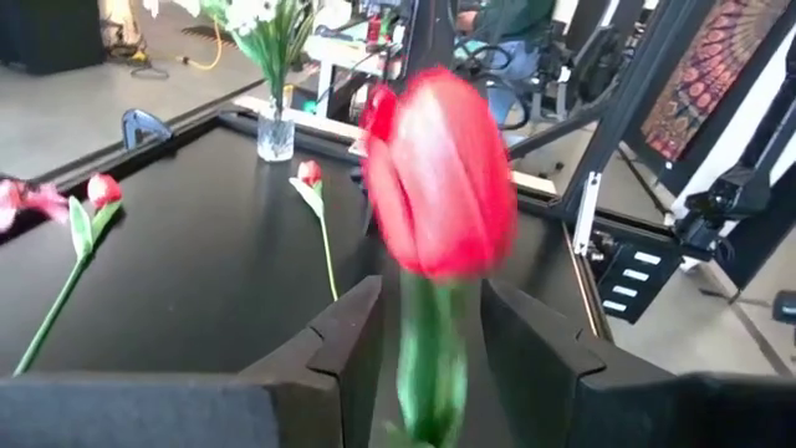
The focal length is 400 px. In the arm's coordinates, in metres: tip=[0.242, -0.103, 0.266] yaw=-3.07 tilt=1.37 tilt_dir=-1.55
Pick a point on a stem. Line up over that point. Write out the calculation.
Stem: at (42, 331)
Spot straight below the gripper: below the picture
Error right in the picture ≈ -0.288 m
Error up in the picture ≈ 0.179 m
Picture right, in the arm's axes = (cos(yaw), sin(yaw)) = (cos(-3.07), sin(-3.07)) = (-0.997, -0.072)
Picture up, in the arm's axes = (-sin(yaw), cos(yaw)) = (0.072, -0.997)
Move = error right × picture right + error up × picture up = -0.288 × (-0.997, -0.072) + 0.179 × (0.072, -0.997) = (0.300, -0.158) m
Target = tip + move = (0.242, -0.103) + (0.300, -0.158) = (0.542, -0.261) m
Distance to move = √(0.300² + (-0.158)²) = 0.339 m
Lined up already (within 0.02 m)? 0.339 ≥ 0.02, so no
